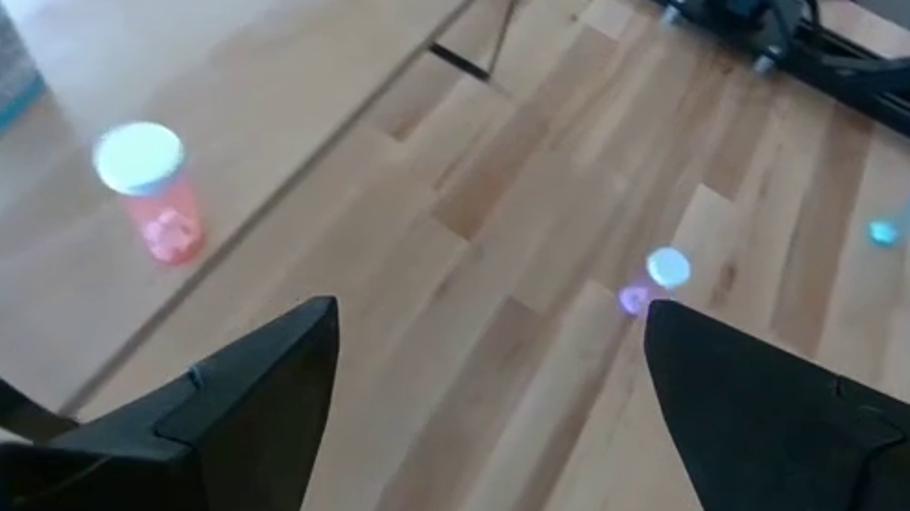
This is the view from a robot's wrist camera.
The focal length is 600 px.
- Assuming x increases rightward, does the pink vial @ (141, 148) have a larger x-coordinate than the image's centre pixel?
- no
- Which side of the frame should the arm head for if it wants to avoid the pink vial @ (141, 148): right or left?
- right
